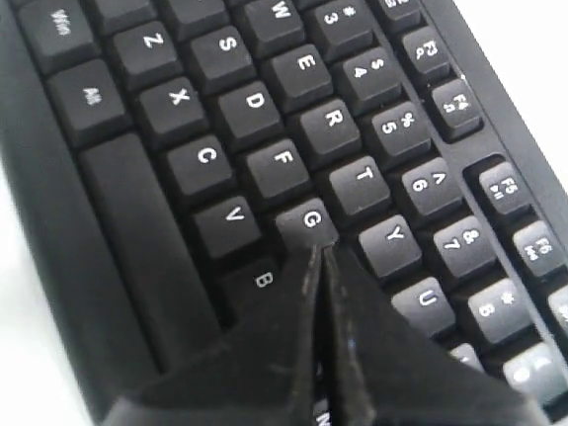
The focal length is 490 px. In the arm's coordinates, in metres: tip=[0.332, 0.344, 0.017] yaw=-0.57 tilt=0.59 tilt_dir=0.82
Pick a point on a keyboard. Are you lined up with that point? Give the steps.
Keyboard: at (190, 139)
Where the gripper would land: (316, 303)
Gap right in the picture: about -0.036 m
Gap up in the picture: about 0.043 m
Picture right, in the arm's axes = (cos(yaw), sin(yaw)) = (cos(-0.57), sin(-0.57)) = (0.842, -0.540)
Picture up, in the arm's axes = (-sin(yaw), cos(yaw)) = (0.540, 0.842)
Move = gap right * picture right + gap up * picture up = -0.036 * (0.842, -0.540) + 0.043 * (0.540, 0.842) = (-0.007, 0.056) m
New position = tip + move = (0.332, 0.344) + (-0.007, 0.056) = (0.325, 0.400) m
Length of the move = sqrt((-0.007)^2 + 0.056^2) = 0.056 m
Lined up (within 0.02 m)? 0.056 >= 0.02, so no
